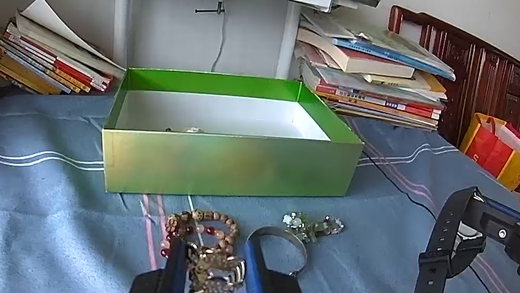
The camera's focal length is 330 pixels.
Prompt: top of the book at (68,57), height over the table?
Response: about 5.4 inches

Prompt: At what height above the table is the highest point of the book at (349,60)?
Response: about 5.0 inches

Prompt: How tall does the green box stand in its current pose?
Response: about 2.8 inches

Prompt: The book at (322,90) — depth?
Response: about 23.0 inches

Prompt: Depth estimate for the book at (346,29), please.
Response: about 20.2 inches

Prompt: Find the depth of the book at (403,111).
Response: about 23.1 inches

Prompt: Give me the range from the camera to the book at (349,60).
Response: about 19.3 inches

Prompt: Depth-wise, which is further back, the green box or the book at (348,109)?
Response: the book

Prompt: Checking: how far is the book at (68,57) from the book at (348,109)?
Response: about 20.0 inches

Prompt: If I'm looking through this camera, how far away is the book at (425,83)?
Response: about 21.9 inches

